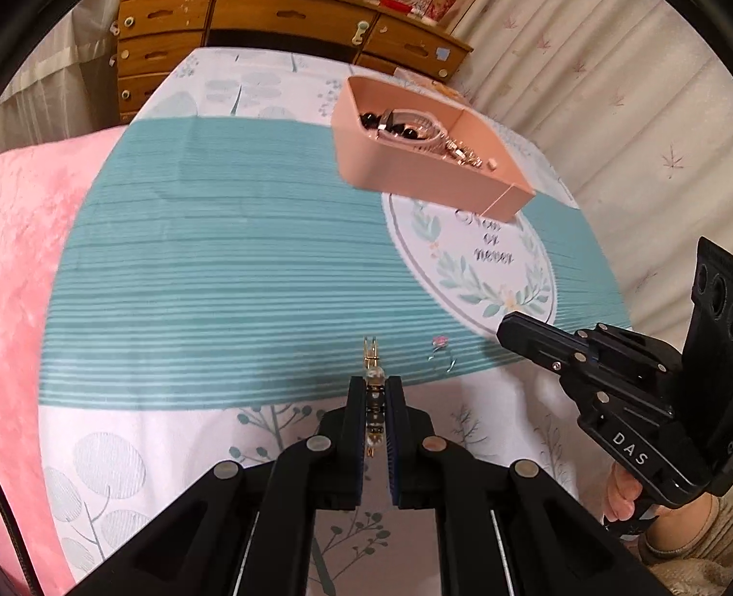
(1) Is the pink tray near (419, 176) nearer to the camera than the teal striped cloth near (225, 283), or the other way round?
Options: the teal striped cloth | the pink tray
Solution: the teal striped cloth
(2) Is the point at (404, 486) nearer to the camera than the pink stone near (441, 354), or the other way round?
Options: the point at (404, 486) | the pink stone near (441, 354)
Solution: the point at (404, 486)
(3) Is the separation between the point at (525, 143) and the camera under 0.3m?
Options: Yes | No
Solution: No
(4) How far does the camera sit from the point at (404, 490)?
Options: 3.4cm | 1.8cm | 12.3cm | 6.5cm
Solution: 6.5cm
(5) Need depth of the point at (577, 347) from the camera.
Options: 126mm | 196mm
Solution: 126mm
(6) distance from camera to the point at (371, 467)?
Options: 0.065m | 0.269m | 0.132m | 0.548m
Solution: 0.132m
